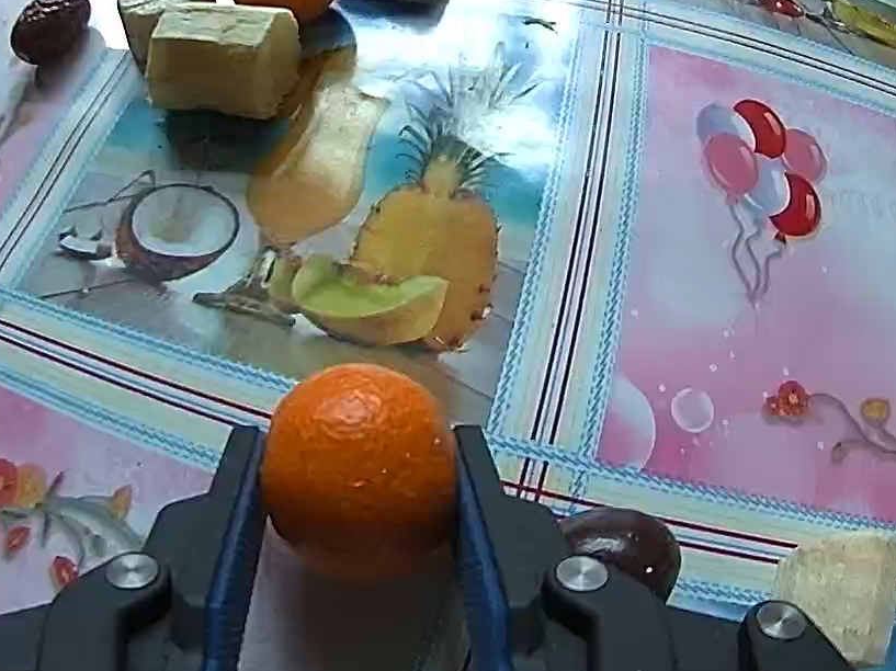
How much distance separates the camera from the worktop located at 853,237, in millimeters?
That's 139 millimeters.

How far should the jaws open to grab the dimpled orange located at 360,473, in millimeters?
That'd be about 31 millimeters.

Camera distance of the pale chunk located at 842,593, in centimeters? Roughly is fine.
Maybe 8 centimeters.

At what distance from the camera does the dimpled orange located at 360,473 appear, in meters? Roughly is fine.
It's about 0.10 meters away.

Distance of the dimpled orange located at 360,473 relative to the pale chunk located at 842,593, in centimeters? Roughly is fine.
roughly 9 centimeters

